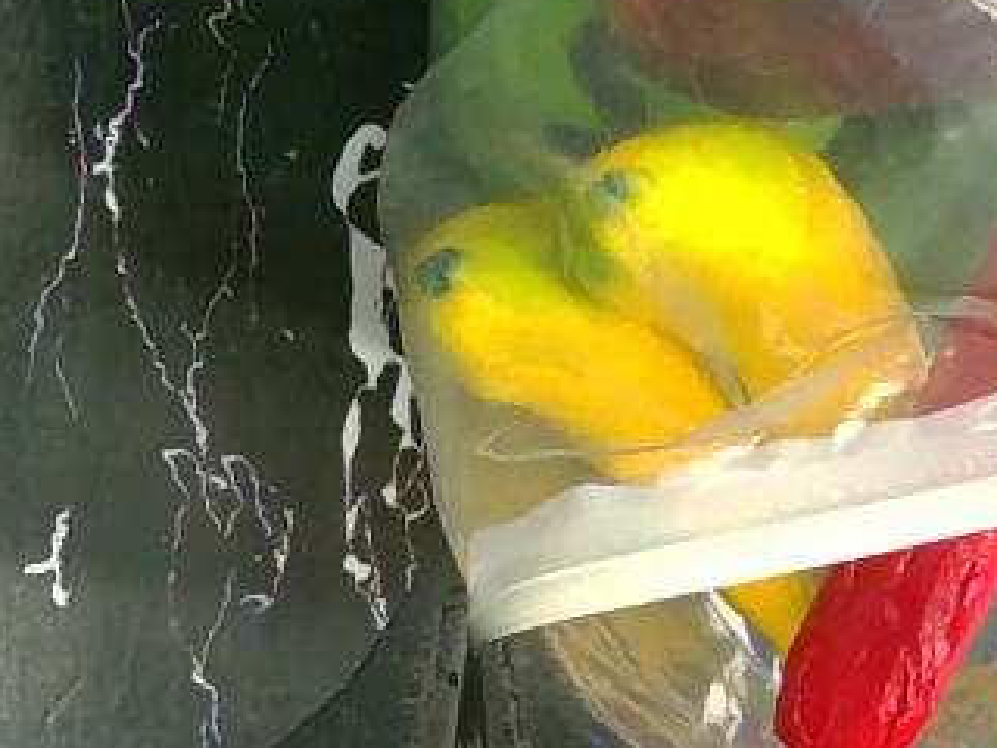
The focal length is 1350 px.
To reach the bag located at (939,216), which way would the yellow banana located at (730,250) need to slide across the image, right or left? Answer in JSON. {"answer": "right"}
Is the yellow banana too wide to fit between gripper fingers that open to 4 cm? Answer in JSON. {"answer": false}
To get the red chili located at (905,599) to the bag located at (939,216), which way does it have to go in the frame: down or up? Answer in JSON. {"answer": "up"}
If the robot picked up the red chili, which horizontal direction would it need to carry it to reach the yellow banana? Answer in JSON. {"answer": "left"}
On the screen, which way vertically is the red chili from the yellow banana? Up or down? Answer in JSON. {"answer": "down"}
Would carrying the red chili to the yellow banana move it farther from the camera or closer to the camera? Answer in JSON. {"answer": "closer"}
